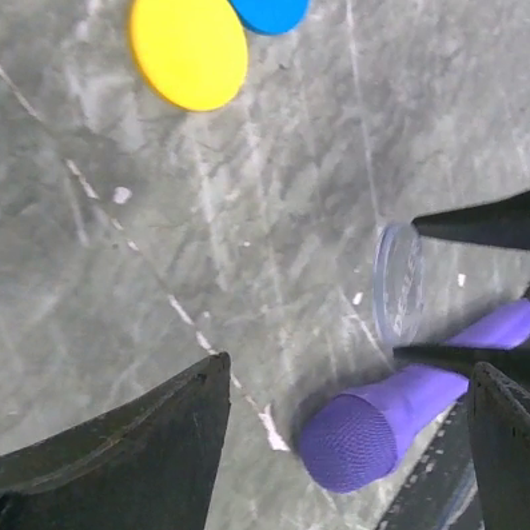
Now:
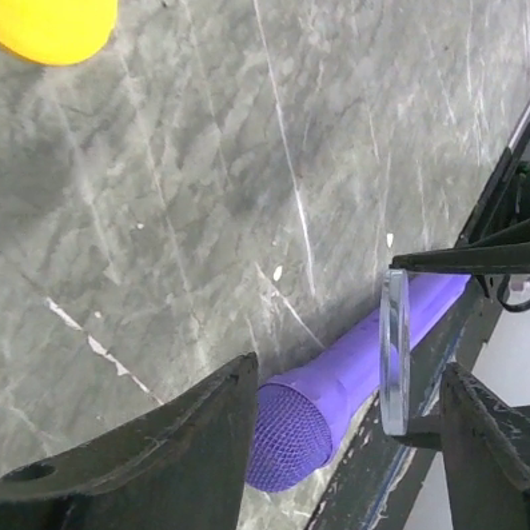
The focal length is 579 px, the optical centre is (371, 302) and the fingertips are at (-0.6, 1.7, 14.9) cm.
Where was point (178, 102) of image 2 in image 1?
[285, 144]
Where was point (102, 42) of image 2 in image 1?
[232, 94]
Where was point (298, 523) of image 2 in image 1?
out of view
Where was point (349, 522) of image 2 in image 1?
out of view
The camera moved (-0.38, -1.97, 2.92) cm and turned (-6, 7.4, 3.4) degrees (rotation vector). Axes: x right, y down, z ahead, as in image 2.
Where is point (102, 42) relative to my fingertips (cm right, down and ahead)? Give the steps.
Match in image 1: (232, 94)
Lens distortion: small, but the point shifts too little to triangulate reliably
Depth by eye ≈ 18.9 cm
Right of the camera ≈ -8.9 cm
Down from the camera ≈ -8.6 cm
From the fingertips = (right, down, depth) − fingertips = (-8.9, -8.6, 18.9) − (-0.6, 1.7, 14.9) = (-8.3, -10.3, 4.0) cm
Between the fingers? no
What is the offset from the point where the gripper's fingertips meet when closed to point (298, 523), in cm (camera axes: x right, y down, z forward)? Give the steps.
Match in image 1: out of view, so can't triangulate
Depth by eye ≈ 33.4 cm
Right of the camera = (x − centre x) × depth / focal length = (298 − 371) × 33.4 / 579 = -4.2 cm
Down from the camera = (y − centre y) × depth / focal length = (523 − 302) × 33.4 / 579 = 12.7 cm
From the fingertips = (right, down, depth) − fingertips = (-4.2, 12.7, 33.4) − (-0.6, 1.7, 14.9) = (-3.6, 11.0, 18.5) cm
Between the fingers? no
